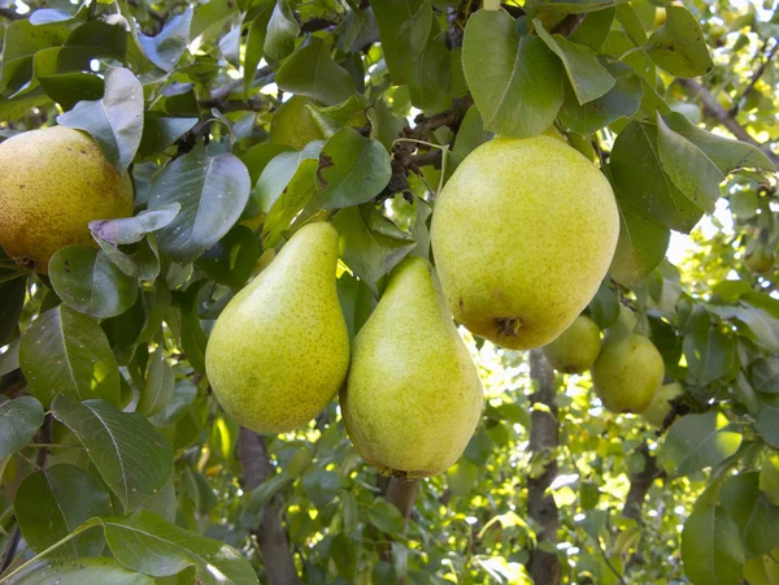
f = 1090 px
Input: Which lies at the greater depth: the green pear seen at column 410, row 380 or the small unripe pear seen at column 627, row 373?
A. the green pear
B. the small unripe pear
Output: B.
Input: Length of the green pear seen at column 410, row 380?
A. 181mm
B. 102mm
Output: B.
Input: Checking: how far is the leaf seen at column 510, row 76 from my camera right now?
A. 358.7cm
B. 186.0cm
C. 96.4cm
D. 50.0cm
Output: D.
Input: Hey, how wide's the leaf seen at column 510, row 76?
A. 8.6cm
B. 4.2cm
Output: B.
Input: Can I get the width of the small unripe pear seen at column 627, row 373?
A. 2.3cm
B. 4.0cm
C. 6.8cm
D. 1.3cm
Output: C.
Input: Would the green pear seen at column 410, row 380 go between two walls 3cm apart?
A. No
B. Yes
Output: A.
